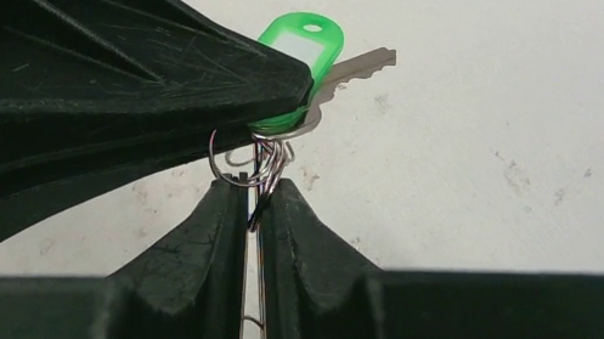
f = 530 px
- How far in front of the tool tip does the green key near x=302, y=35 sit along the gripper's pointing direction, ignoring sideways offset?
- 0.031 metres.
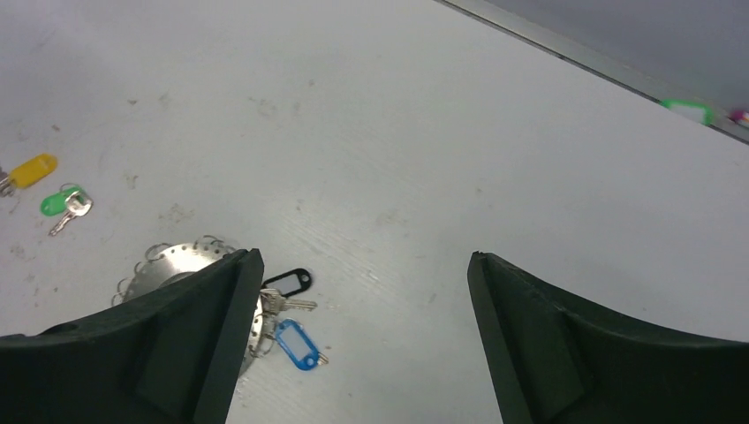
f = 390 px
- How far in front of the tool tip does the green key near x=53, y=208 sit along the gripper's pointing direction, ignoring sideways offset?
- 0.179 metres.
